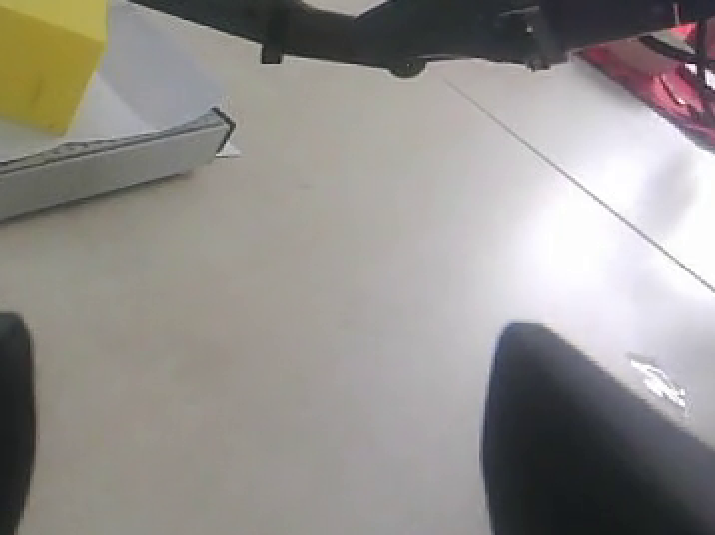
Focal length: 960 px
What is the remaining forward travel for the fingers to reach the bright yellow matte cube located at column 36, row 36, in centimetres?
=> 35.6 cm
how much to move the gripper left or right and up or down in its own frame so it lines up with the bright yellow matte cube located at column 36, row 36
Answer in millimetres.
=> Left 105 mm; down 35 mm
